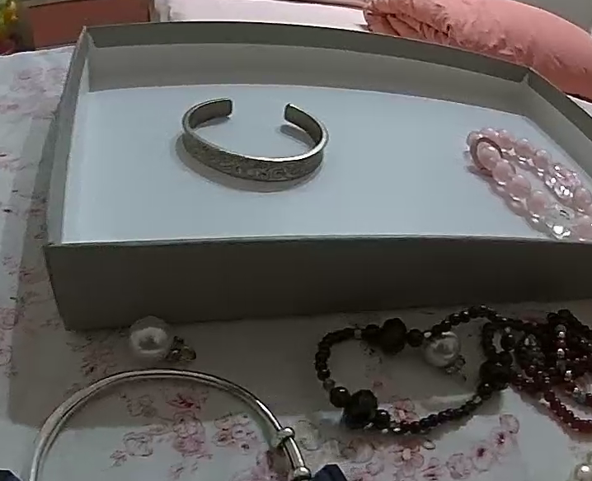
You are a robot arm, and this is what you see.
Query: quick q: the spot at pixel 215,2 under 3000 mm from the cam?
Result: Yes.
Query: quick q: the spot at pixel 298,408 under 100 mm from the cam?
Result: No.
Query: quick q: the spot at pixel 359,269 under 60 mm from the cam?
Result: No.
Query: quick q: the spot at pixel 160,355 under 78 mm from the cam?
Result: No.
